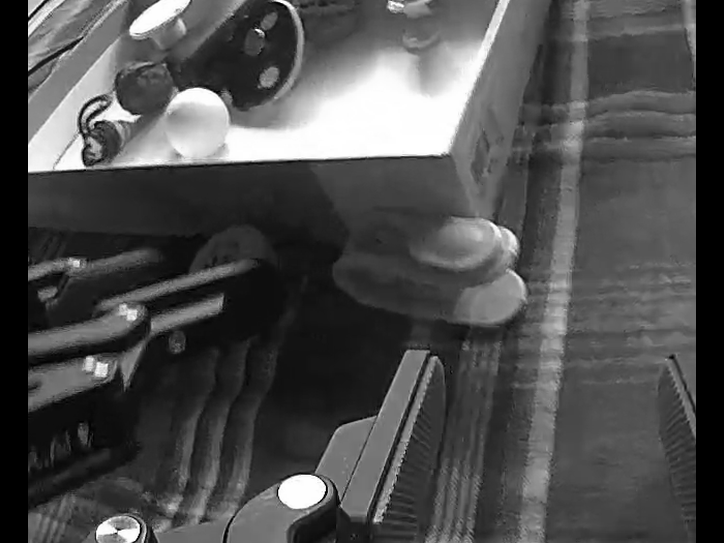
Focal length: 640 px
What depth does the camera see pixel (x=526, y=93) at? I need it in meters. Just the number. 0.199
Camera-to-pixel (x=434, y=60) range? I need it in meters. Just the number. 0.226
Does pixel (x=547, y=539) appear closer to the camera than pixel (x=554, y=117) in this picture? Yes
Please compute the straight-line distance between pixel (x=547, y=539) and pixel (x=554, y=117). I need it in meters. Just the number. 0.127
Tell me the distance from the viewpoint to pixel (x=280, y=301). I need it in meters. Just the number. 0.170
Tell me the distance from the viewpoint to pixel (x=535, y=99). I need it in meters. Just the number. 0.195
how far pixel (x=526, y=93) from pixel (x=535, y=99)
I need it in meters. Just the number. 0.005
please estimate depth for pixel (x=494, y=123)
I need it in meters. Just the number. 0.168
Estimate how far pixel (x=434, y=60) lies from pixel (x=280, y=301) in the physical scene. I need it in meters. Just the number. 0.113
